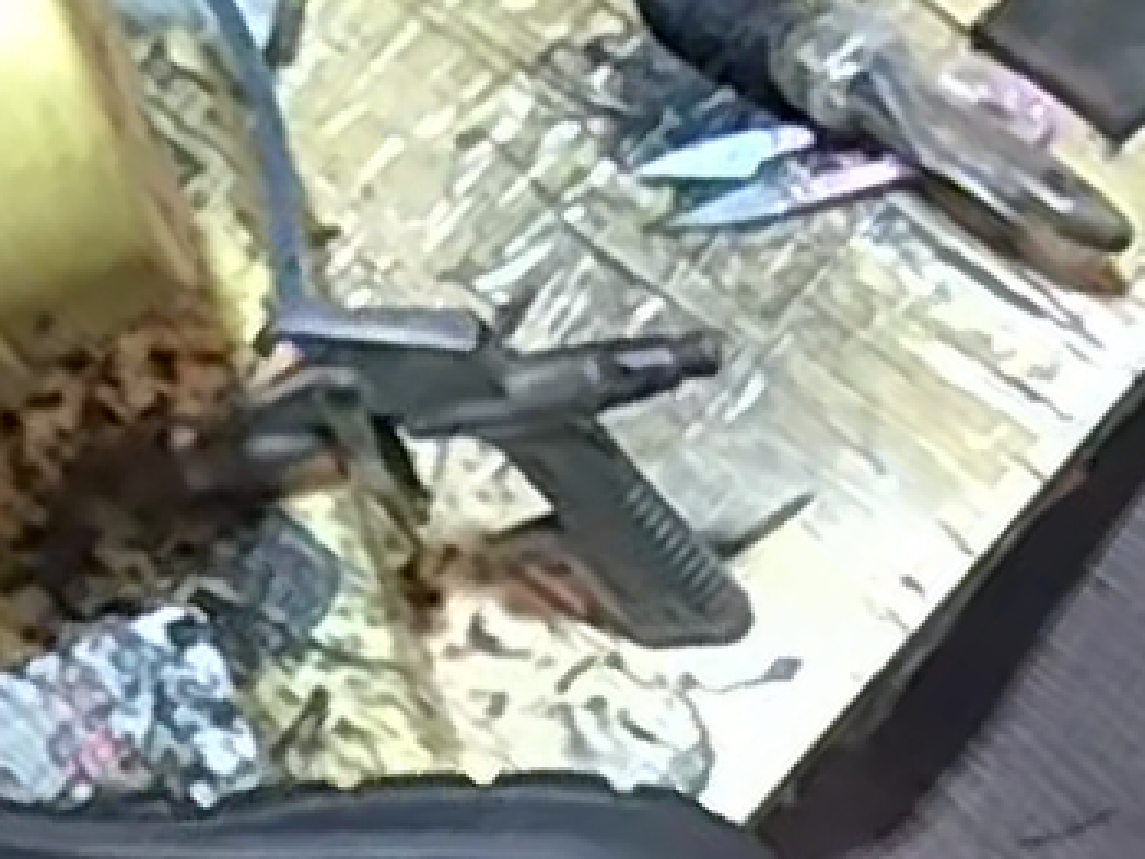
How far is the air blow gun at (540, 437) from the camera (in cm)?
47.7
